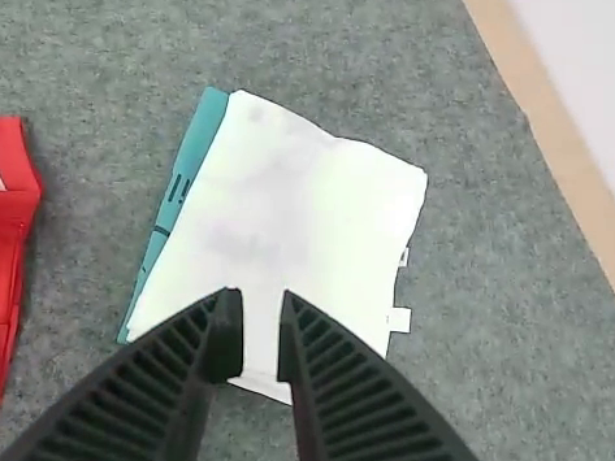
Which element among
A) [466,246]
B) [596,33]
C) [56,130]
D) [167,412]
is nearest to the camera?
[167,412]

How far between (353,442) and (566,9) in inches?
19.78

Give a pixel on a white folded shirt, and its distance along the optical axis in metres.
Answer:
(297, 225), 0.341 metres

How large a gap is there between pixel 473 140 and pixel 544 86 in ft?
0.326

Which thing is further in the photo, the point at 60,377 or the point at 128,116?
the point at 128,116

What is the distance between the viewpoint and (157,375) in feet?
0.344

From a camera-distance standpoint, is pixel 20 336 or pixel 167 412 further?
pixel 20 336

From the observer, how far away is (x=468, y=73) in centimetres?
47.7

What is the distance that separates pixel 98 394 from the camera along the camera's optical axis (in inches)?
3.73

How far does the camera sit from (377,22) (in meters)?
0.466

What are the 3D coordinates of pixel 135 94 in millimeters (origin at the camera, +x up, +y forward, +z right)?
(90, 381, -113)

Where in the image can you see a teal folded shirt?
(173, 212)

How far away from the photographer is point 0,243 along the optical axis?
31.5 centimetres

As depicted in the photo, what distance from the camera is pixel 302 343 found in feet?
0.377

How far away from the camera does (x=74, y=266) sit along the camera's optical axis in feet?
1.096

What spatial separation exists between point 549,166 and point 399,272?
0.167m

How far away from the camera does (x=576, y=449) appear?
15.51 inches

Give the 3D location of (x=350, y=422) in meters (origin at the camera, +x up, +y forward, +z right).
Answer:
(-0.031, 0.095, 0.007)

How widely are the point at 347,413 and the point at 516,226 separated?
0.376 meters
